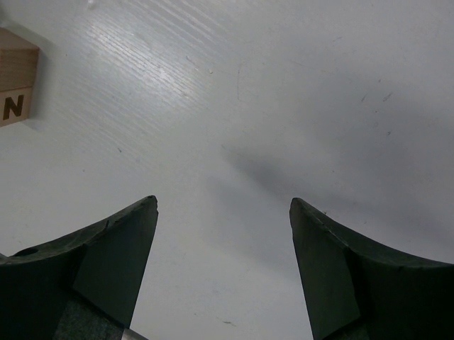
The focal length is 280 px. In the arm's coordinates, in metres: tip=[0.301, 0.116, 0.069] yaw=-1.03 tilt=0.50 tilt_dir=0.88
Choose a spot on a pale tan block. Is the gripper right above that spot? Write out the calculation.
Pale tan block: pixel (15, 100)
Where the gripper would land: (240, 162)
Error right in the picture ≈ -0.162 m
Error up in the picture ≈ 0.043 m
Picture right, in the arm's axes = (cos(yaw), sin(yaw)) = (cos(-1.03), sin(-1.03)) = (0.515, -0.857)
Picture up, in the arm's axes = (-sin(yaw), cos(yaw)) = (0.857, 0.515)
Move = error right × picture right + error up × picture up = -0.162 × (0.515, -0.857) + 0.043 × (0.857, 0.515) = (-0.047, 0.161) m
New position = tip + move = (0.301, 0.116) + (-0.047, 0.161) = (0.254, 0.277) m
Distance to move = √((-0.047)² + 0.161²) = 0.168 m
Lined up (within 0.02 m)? 0.168 ≥ 0.02, so no
